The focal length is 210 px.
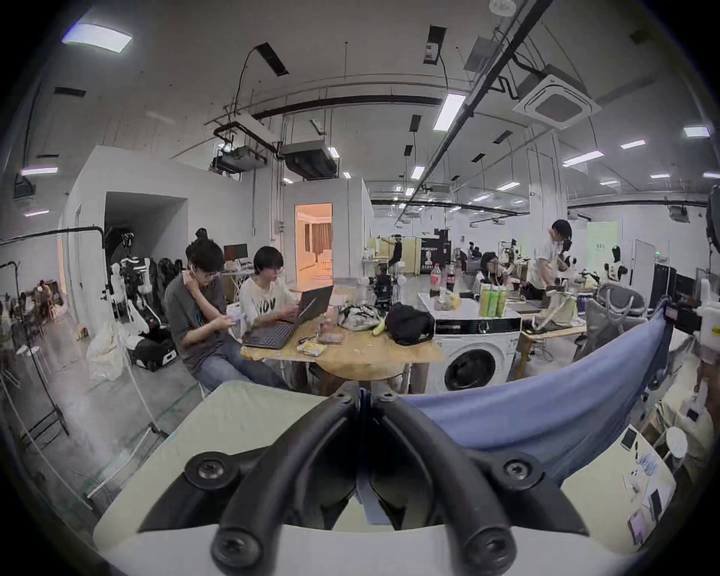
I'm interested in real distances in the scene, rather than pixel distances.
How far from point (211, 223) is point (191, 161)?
204.4 centimetres

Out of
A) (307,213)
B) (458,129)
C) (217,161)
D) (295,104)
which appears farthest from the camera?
(307,213)

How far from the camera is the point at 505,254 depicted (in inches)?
209.90

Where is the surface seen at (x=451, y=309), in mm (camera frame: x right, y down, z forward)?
(546, 122, 1199)

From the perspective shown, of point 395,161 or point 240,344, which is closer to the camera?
point 240,344

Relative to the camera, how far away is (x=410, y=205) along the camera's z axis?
24.580 ft

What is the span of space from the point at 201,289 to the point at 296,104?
3.496m

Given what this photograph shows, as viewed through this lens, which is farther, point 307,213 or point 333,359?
point 307,213

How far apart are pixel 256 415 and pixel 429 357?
2.629 ft

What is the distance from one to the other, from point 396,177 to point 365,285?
652.8 centimetres

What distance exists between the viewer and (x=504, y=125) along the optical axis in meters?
4.234

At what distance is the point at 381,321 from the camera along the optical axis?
1.223 metres

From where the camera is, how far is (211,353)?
1.045 m

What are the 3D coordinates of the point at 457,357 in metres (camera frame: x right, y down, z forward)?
(0.571, 0.407, 1.134)

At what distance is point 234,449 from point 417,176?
7560 mm

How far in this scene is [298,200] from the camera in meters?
5.638

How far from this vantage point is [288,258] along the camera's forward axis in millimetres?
5951

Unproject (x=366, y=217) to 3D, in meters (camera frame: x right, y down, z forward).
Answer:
(0.211, -2.260, 6.505)

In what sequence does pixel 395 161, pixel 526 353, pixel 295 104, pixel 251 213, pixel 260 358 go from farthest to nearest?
pixel 395 161 → pixel 251 213 → pixel 295 104 → pixel 526 353 → pixel 260 358

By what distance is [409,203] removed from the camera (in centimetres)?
732.2

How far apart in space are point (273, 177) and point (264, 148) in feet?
2.822

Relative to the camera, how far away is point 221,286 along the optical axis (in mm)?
1254

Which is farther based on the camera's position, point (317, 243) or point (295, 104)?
point (317, 243)
